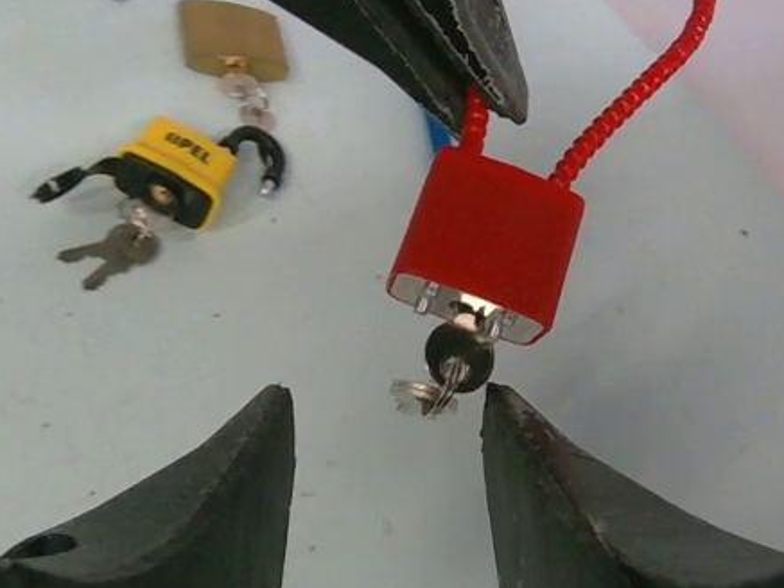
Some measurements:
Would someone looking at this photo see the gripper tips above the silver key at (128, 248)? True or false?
False.

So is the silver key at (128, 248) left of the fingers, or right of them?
Hmm, left.

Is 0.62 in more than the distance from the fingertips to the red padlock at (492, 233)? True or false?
false

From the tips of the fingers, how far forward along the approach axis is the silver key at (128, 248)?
About 158 mm along the axis.

